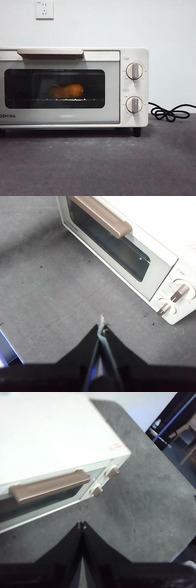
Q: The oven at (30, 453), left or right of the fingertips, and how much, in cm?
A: left by 8.2 cm
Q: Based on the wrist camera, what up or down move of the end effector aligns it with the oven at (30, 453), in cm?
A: up by 2.4 cm
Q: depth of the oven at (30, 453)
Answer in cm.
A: roughly 28.8 cm
